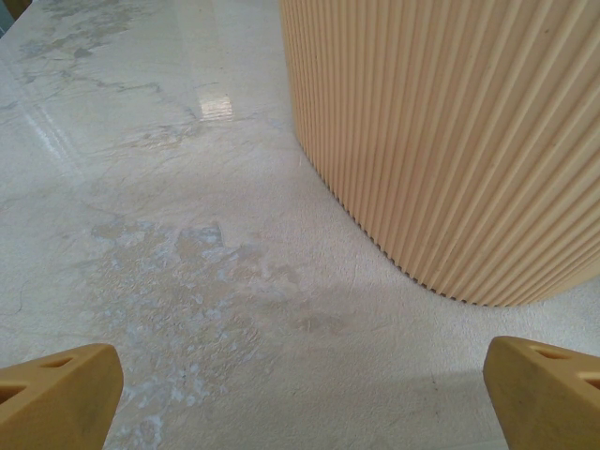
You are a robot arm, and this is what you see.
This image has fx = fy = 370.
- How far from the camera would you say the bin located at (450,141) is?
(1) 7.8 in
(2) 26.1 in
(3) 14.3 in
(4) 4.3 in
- (4)
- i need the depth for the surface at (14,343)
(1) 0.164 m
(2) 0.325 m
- (1)
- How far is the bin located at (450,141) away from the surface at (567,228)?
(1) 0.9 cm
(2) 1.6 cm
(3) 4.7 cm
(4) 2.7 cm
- (3)
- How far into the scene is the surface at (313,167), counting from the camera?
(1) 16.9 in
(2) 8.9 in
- (2)
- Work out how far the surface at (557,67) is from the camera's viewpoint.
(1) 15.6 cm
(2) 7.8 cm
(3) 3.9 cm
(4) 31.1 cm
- (2)
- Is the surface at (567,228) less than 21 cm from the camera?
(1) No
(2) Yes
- (2)
